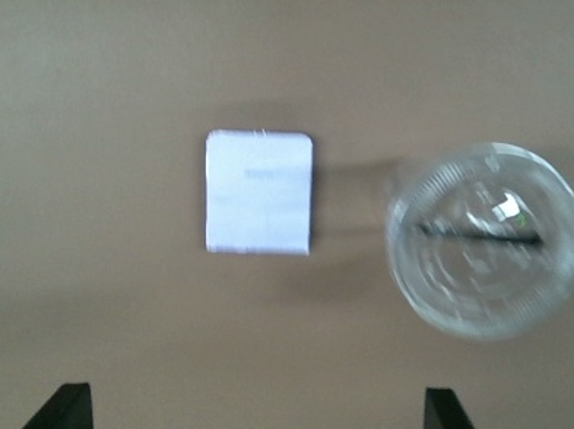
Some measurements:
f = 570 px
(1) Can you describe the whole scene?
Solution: The camera looks down at a plain brownish surface holding a pale, roughly square object and, to its right, a round transparent container. A dark, thin object can be seen in the container, which looks a little blurry. Two dark gripper tips show at the bottom edge.
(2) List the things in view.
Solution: A white square object, a clear round container, a dark thin object and two dark gripper tips.
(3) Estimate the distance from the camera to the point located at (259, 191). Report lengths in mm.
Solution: 413
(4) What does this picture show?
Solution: It shows a small white square object and a round clear container with a dark, thin object visible in it, on a plain brownish surface.
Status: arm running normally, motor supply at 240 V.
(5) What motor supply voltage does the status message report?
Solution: 240 V
